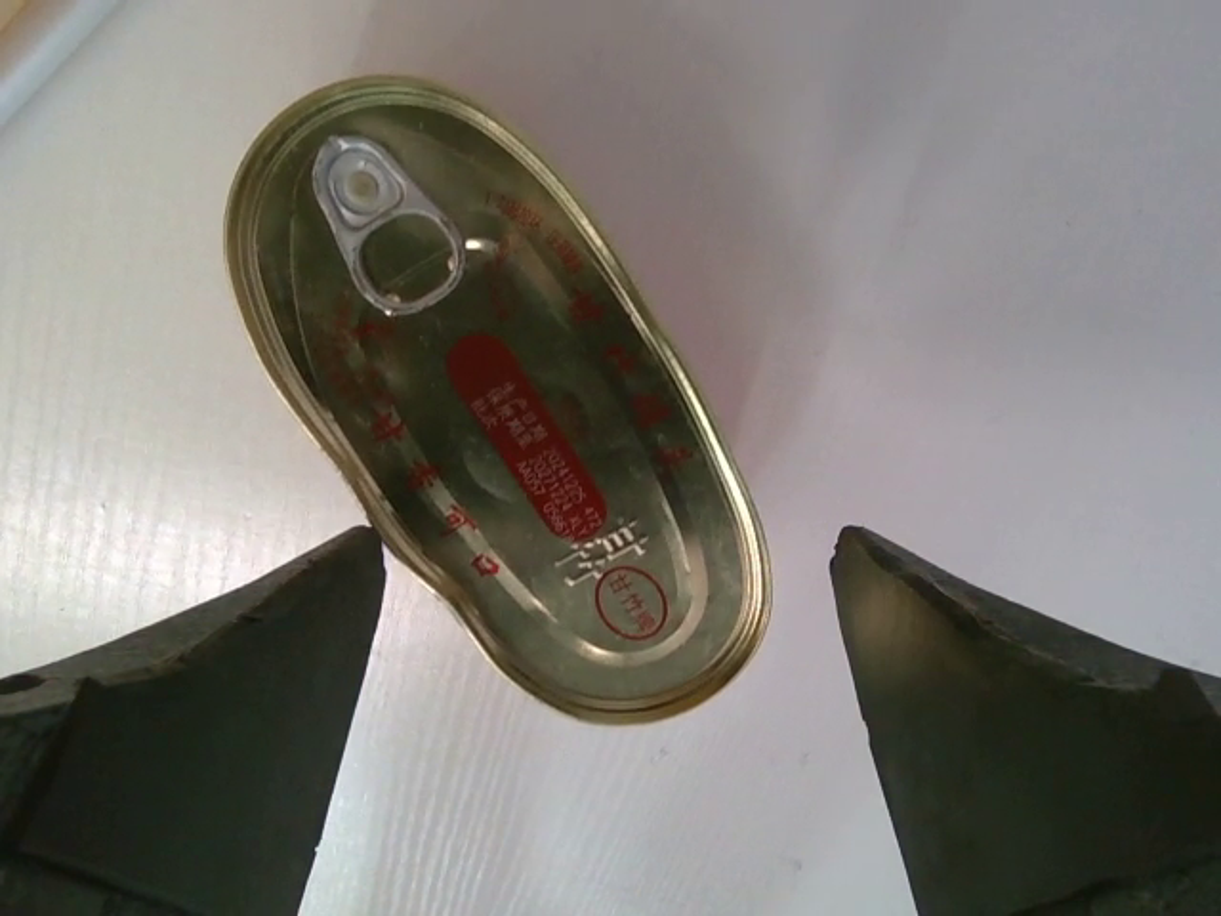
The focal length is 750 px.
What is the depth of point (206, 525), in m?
0.193
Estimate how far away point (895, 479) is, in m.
0.212
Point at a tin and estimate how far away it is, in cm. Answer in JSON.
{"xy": [451, 325], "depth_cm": 14.6}
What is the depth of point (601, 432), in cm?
15.6
